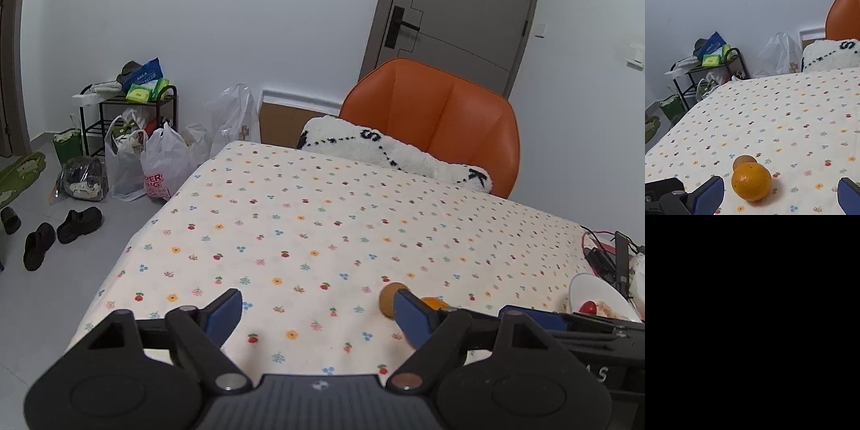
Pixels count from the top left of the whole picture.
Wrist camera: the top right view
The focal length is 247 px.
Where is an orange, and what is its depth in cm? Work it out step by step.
Location: (751, 182)
Endpoints: (736, 168), (767, 196)
Size in the image = sqrt((767 - 736)**2 + (196 - 168)**2) = 42 px
Physical size ~ 4.0 cm
Depth = focal length * physical size / size in the image = 247 * 4.0 / 42 = 23.5 cm
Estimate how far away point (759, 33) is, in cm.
175.1
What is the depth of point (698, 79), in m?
2.114
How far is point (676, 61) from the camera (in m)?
2.165
